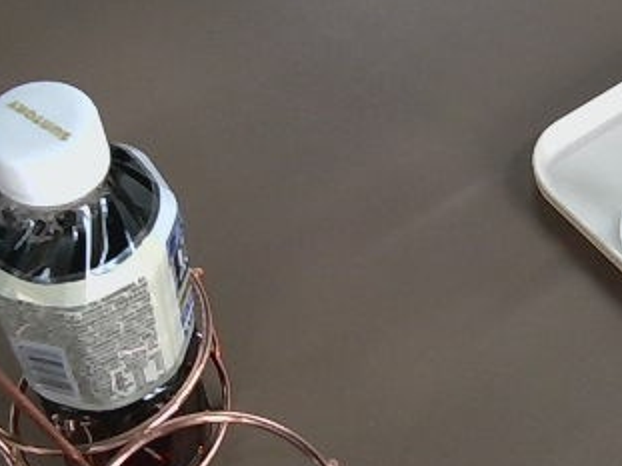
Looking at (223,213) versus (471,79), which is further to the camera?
(471,79)

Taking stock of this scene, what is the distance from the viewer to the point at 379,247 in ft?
1.507

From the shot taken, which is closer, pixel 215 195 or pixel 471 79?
pixel 215 195

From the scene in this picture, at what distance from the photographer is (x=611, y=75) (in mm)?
512

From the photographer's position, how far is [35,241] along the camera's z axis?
0.248 meters

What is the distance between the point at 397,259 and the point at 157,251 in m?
0.215

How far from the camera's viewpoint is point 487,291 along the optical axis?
0.441 m

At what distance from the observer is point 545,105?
1.651 ft

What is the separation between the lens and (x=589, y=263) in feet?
1.462

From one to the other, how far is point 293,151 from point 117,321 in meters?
0.247

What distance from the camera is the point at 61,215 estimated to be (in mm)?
244

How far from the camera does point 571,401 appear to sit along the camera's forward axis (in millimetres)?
407

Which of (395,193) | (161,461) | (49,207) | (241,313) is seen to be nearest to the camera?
(49,207)

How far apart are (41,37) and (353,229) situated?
240 mm

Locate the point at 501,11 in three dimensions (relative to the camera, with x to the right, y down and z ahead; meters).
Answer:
(0.112, -0.130, 0.546)

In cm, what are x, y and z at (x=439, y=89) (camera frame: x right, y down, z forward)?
(7.1, -8.0, 51.5)

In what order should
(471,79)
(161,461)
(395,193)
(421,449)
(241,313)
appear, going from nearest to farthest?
(161,461) → (421,449) → (241,313) → (395,193) → (471,79)

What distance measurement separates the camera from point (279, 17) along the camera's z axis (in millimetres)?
558

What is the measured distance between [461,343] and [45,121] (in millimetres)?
250

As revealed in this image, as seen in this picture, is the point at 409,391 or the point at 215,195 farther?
the point at 215,195

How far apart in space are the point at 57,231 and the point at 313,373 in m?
0.201

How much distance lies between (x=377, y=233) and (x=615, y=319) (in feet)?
0.395

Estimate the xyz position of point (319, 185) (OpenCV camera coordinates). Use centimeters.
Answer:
(0.4, -2.5, 48.4)
